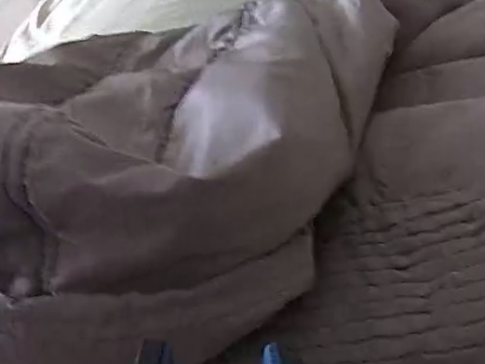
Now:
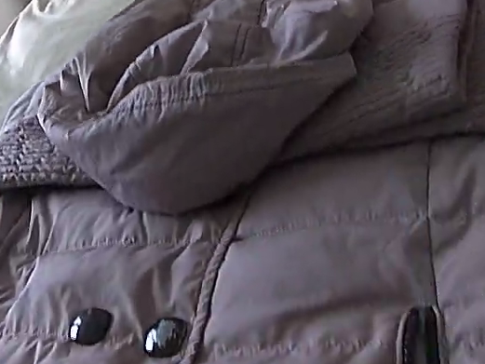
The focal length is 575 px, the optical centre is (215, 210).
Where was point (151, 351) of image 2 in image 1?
out of view
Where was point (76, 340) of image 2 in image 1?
out of view
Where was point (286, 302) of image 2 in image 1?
out of view
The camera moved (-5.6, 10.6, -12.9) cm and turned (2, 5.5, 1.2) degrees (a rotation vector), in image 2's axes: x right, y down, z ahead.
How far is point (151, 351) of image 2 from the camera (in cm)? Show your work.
In image 1: out of view, so can't triangulate
Estimated depth ≈ 28.1 cm
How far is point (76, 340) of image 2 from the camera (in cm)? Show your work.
In image 1: out of view, so can't triangulate
Estimated depth ≈ 30.5 cm
